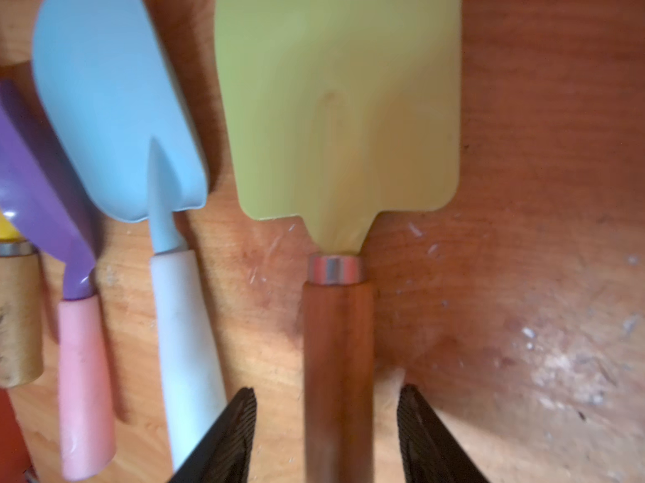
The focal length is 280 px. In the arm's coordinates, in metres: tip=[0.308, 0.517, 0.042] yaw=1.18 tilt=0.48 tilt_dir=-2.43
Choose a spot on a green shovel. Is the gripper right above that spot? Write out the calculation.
Green shovel: pixel (340, 120)
Going straight down, the gripper lands at: (330, 402)
Error right in the image ≈ -0.004 m
Error up in the image ≈ 0.085 m
Image right, in the arm's axes = (cos(yaw), sin(yaw)) = (cos(1.18), sin(1.18)) = (0.381, 0.925)
Image up, in the arm's axes = (-sin(yaw), cos(yaw)) = (-0.925, 0.381)
Move = error right × image right + error up × image up = -0.004 × (0.381, 0.925) + 0.085 × (-0.925, 0.381) = (-0.080, 0.029) m
New position = tip + move = (0.308, 0.517) + (-0.080, 0.029) = (0.228, 0.546) m
Length of the move = √((-0.080)² + 0.029²) = 0.085 m
Lined up (within 0.02 m)? 0.085 ≥ 0.02, so no
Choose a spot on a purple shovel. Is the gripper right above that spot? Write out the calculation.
Purple shovel: pixel (16, 164)
Going straight down, the gripper lands at: (330, 402)
Error right in the image ≈ -0.156 m
Error up in the image ≈ 0.073 m
Image right, in the arm's axes = (cos(yaw), sin(yaw)) = (cos(1.18), sin(1.18)) = (0.381, 0.925)
Image up, in the arm's axes = (-sin(yaw), cos(yaw)) = (-0.925, 0.381)
Move = error right × image right + error up × image up = -0.156 × (0.381, 0.925) + 0.073 × (-0.925, 0.381) = (-0.127, -0.116) m
New position = tip + move = (0.308, 0.517) + (-0.127, -0.116) = (0.181, 0.401) m
Length of the move = √((-0.127)² + (-0.116)²) = 0.172 m
Lined up (within 0.02 m)? 0.172 ≥ 0.02, so no
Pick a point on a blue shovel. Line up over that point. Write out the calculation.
Blue shovel: pixel (111, 108)
Going straight down, the gripper lands at: (330, 402)
Error right in the image ≈ -0.093 m
Error up in the image ≈ 0.092 m
Image right, in the arm's axes = (cos(yaw), sin(yaw)) = (cos(1.18), sin(1.18)) = (0.381, 0.925)
Image up, in the arm's axes = (-sin(yaw), cos(yaw)) = (-0.925, 0.381)
Move = error right × image right + error up × image up = -0.093 × (0.381, 0.925) + 0.092 × (-0.925, 0.381) = (-0.121, -0.051) m
New position = tip + move = (0.308, 0.517) + (-0.121, -0.051) = (0.187, 0.466) m
Length of the move = √((-0.121)² + (-0.051)²) = 0.131 m
Already lined up (within 0.02 m)? 0.131 ≥ 0.02, so no
